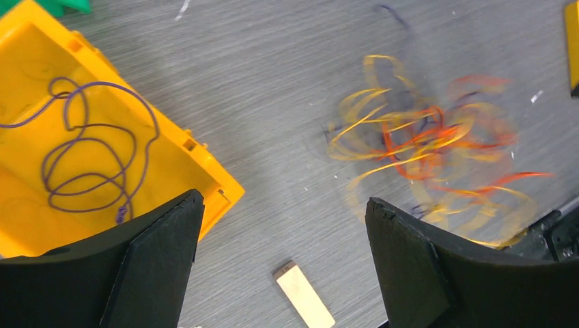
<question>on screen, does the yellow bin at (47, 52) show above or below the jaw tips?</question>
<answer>Above.</answer>
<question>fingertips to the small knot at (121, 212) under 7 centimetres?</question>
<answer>No.</answer>
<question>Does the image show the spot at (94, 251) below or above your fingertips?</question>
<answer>Below.</answer>
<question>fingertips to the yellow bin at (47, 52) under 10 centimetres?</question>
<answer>No.</answer>
